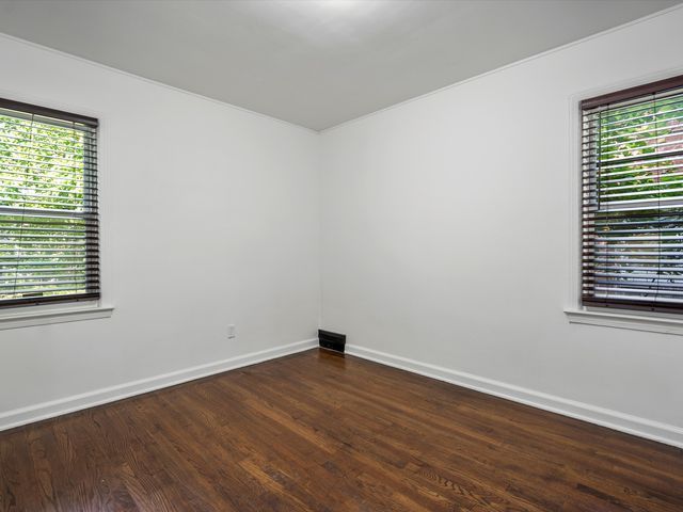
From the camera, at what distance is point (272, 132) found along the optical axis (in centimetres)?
402

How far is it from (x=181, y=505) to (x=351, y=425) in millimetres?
1133

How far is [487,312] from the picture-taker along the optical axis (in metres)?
3.04

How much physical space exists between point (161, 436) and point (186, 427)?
163 millimetres

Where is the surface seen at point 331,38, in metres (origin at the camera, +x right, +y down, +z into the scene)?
(-0.07, -1.49, 2.51)

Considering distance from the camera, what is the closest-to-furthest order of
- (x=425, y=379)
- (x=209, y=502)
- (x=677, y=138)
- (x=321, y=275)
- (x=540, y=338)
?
(x=209, y=502) → (x=677, y=138) → (x=540, y=338) → (x=425, y=379) → (x=321, y=275)

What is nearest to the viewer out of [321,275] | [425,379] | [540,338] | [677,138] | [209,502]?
[209,502]

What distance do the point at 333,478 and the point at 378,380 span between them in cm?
146

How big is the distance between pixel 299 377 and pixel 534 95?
3064 mm

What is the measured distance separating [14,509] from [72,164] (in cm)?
219

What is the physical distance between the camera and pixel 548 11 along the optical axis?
2.21 meters

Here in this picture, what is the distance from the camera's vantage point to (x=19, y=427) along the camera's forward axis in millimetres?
2477

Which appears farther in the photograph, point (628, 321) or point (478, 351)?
point (478, 351)

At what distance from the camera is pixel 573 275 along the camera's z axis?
2607 mm

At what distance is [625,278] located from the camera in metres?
2.41

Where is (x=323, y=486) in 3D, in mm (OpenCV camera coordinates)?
(-90, 1180, 1864)

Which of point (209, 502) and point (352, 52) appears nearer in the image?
point (209, 502)

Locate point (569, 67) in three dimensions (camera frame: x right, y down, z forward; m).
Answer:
(1.62, -1.34, 2.59)

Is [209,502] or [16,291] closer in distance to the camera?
[209,502]

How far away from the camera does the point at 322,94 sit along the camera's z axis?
340cm

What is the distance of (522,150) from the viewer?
2838 mm

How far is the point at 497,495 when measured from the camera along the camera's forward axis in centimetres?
179

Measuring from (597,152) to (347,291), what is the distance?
265 cm
